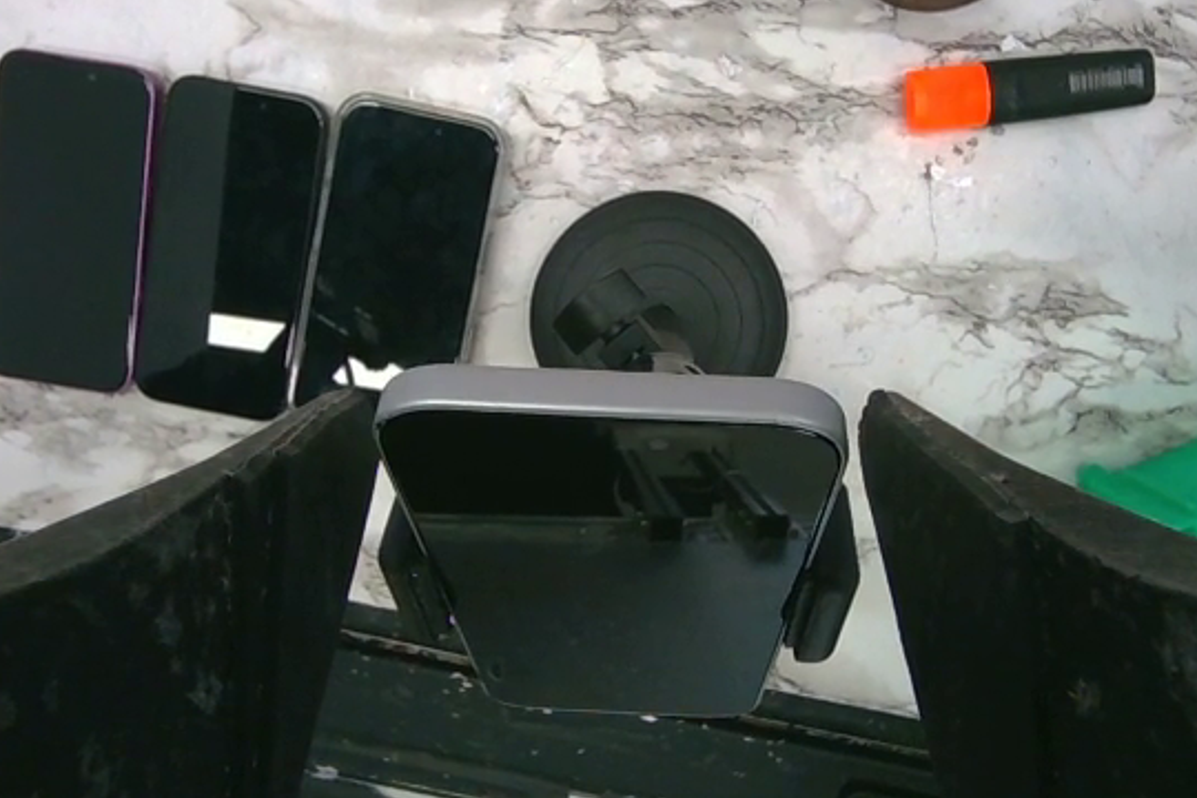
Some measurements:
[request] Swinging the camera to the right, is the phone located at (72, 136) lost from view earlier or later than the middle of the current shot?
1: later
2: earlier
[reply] 2
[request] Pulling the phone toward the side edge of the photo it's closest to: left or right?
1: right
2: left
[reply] 2
